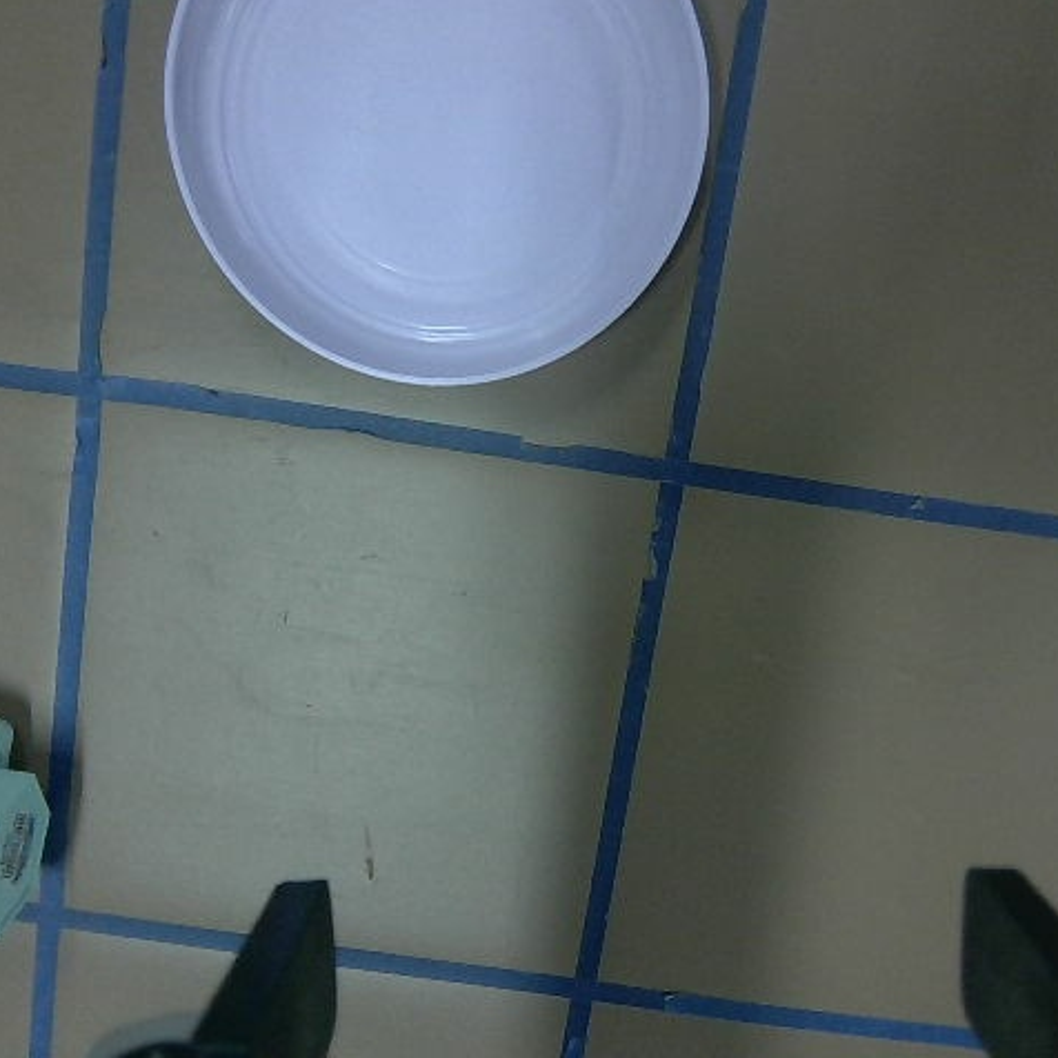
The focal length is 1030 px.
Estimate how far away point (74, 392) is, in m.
0.423
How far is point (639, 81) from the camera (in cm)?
39.3
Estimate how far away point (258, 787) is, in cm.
45.3
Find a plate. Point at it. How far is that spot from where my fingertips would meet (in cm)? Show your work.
Where the fingertips would meet: pixel (641, 898), depth ≈ 16.0 cm
Plate: pixel (438, 181), depth ≈ 40.3 cm
Forward = object depth − fingertip depth = 40.3 − 16.0 = 24.3 cm
Right of the fingertips ≈ -6.0 cm
Down from the fingertips ≈ -19.4 cm
Distance = √(forward² + right² + down²) = √(24.3² + (-6.0)² + (-19.4)²) = 31.7 cm
